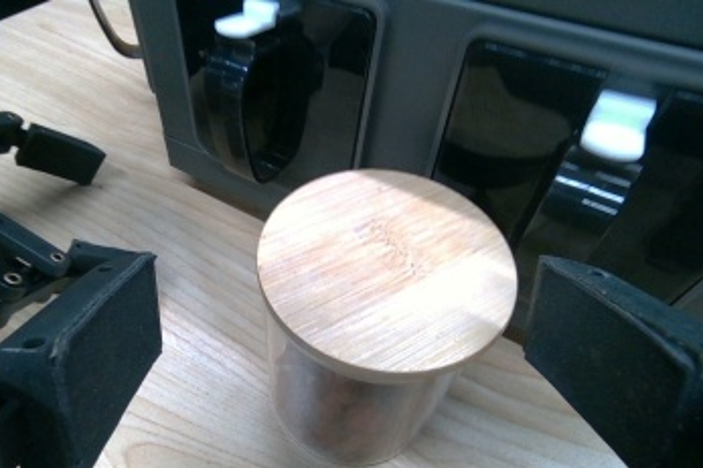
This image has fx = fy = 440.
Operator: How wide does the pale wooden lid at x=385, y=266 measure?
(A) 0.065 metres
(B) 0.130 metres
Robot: (A) 0.065 metres
